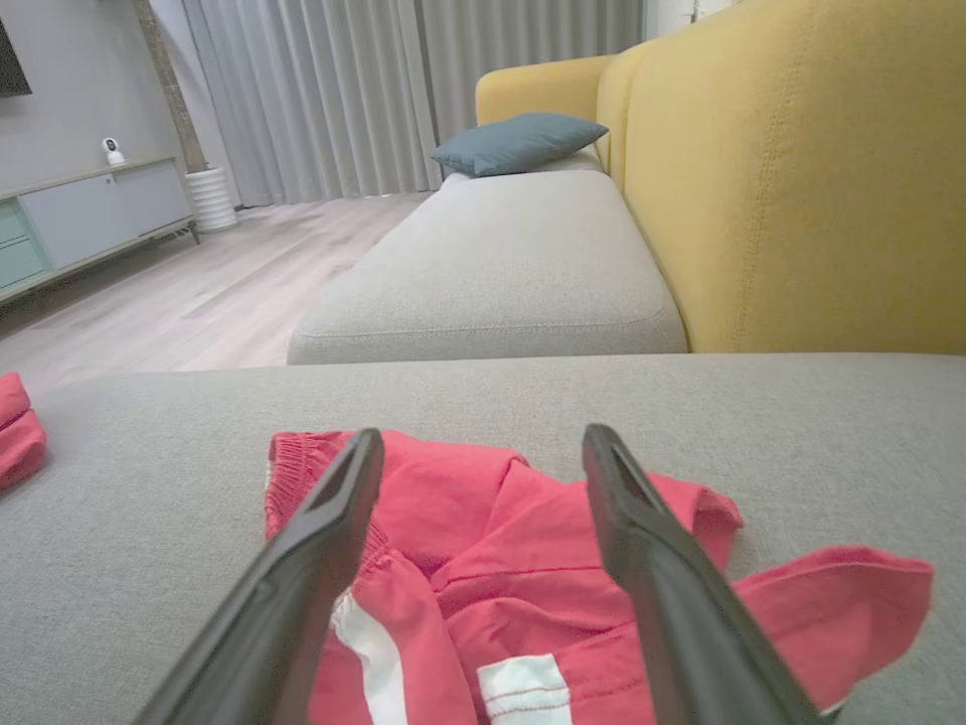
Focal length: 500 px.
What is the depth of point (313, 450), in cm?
28.3
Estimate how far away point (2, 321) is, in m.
2.11
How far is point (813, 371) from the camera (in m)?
0.41
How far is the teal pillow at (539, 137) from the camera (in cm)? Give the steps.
Real size ~ 53.3 cm
Edge pixels: (442, 166), (593, 122)
Size in pixels = sqrt((593 - 442)**2 + (166 - 122)**2) = 157 px
Distance = focal length * real size / size in pixels = 500 * 53.3 / 157 = 169.7 cm
